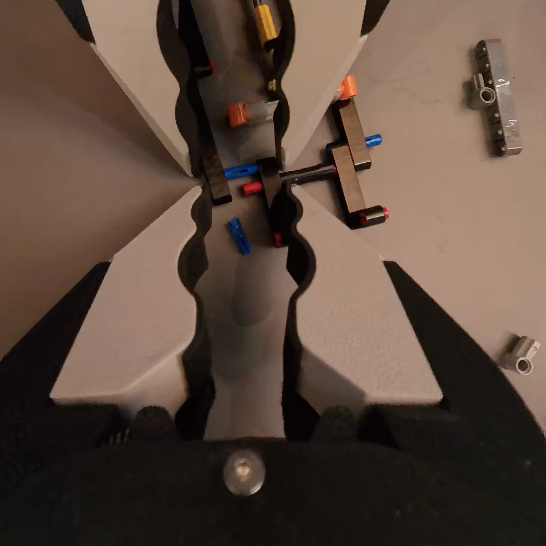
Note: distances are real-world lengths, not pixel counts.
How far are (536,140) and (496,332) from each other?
9.2 cm

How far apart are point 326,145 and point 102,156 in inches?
3.87

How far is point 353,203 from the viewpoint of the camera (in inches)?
6.09

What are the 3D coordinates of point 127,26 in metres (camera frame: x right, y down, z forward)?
(-0.039, -0.066, 0.085)

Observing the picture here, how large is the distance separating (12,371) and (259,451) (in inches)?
1.88

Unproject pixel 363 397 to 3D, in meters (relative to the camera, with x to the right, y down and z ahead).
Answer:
(0.016, 0.021, 0.068)

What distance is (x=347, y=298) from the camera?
0.085 metres

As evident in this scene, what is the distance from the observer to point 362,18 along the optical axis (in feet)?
0.286

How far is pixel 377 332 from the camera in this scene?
79 millimetres

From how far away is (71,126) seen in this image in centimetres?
14.1

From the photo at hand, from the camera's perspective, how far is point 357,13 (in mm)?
86

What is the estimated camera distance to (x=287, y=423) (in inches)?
6.31

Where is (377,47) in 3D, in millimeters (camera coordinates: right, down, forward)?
(49, -107, 158)

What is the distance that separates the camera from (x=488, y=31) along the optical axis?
165 millimetres

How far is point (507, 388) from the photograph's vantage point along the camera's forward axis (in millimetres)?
71
